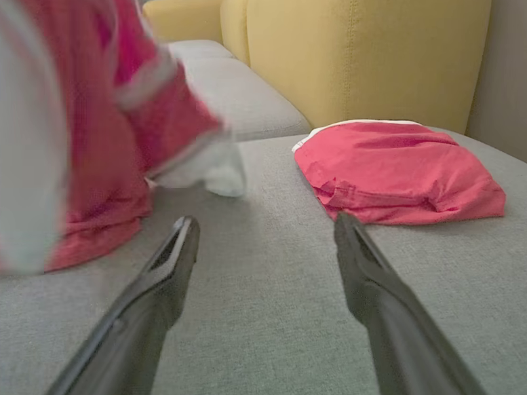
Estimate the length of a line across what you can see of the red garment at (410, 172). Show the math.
True size ≈ 17.2 cm
Opposite edges: (303, 172), (488, 172)
Apparent size = 488 - 303 = 185 px
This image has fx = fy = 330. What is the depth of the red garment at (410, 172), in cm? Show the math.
Distance from the camera = focal length · true size / apparent size = 330 · 17.2 / 185 = 30.7 cm
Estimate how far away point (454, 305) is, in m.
0.221
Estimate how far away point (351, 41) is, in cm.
59.5
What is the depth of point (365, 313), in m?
0.083
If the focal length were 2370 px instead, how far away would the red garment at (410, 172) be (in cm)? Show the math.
Distance from the camera = focal length · true size / apparent size = 2370 · 17.2 / 185 = 220.3 cm
